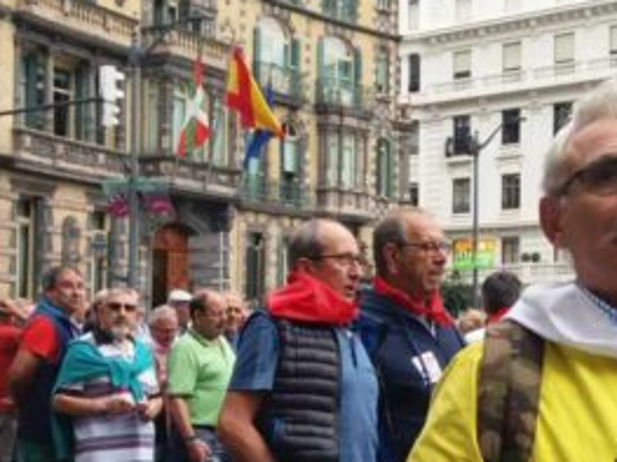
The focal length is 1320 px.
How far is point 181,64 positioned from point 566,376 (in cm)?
3805

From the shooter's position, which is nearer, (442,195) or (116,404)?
(116,404)

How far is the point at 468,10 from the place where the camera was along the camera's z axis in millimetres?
68794

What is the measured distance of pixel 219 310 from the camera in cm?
880

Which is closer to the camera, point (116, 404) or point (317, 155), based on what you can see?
point (116, 404)

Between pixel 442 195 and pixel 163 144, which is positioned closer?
pixel 163 144

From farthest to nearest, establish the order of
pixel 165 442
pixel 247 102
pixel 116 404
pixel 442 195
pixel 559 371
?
pixel 442 195 → pixel 247 102 → pixel 165 442 → pixel 116 404 → pixel 559 371

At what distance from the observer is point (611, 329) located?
215 cm

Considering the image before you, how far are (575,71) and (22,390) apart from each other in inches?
2308

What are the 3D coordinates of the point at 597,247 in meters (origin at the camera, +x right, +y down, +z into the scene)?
(0.48, 0.03, 2.21)

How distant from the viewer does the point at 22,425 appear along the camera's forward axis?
788 centimetres

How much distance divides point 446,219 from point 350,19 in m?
21.3

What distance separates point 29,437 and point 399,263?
145 inches

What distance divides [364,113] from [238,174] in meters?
8.45

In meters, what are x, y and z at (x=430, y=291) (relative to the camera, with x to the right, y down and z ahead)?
(0.45, 0.23, 4.94)

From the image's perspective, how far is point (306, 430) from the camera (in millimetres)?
4620

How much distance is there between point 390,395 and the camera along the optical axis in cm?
491

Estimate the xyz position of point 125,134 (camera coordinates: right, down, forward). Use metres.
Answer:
(-5.26, -2.76, 37.97)

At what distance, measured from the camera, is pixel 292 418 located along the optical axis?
466cm

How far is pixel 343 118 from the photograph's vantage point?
46481 mm

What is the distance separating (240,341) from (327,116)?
41516 millimetres

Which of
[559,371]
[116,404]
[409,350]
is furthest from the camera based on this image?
[116,404]

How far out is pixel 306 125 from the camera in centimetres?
4562
